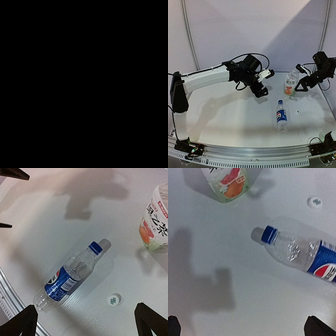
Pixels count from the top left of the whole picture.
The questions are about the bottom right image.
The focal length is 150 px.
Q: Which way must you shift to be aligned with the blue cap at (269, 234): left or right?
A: Right.
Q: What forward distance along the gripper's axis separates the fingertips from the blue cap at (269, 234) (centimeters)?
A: 18 centimetres.
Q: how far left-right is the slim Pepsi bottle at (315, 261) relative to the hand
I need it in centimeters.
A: 12 centimetres to the right.
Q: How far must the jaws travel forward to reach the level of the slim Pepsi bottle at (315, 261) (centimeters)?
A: 13 centimetres.
